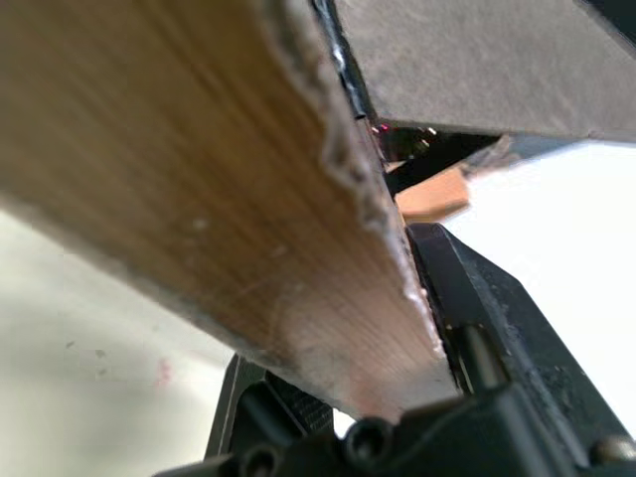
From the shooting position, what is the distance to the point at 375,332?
84mm

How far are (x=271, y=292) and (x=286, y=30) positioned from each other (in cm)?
4.1

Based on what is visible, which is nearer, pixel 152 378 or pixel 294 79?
pixel 294 79

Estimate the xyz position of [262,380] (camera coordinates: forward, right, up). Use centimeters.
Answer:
(8.6, -1.1, -3.1)

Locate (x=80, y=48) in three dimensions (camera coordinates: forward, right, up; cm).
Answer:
(3.8, -2.3, 1.9)

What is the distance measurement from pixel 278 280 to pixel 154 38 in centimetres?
4.0

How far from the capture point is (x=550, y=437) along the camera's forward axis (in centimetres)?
5.6

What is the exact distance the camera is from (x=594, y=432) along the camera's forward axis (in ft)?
0.211

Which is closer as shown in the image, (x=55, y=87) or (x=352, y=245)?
(x=55, y=87)

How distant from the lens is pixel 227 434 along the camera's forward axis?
0.082 metres

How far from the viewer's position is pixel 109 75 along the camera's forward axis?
40 millimetres

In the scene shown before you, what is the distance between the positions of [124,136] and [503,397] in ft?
0.198

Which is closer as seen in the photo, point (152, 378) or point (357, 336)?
point (357, 336)

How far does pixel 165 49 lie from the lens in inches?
1.58

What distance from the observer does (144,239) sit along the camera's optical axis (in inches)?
2.13

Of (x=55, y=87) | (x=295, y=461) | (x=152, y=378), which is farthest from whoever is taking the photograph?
(x=152, y=378)

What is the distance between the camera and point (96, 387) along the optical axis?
0.660 ft

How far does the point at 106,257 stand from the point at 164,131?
0.022m

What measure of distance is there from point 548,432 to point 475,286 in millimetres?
29

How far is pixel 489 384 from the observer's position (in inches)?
2.93

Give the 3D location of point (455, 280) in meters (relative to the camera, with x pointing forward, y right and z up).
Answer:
(0.080, 0.029, -0.009)

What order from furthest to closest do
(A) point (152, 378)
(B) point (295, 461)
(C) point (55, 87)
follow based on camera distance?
(A) point (152, 378), (B) point (295, 461), (C) point (55, 87)

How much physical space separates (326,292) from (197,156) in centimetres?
3.5
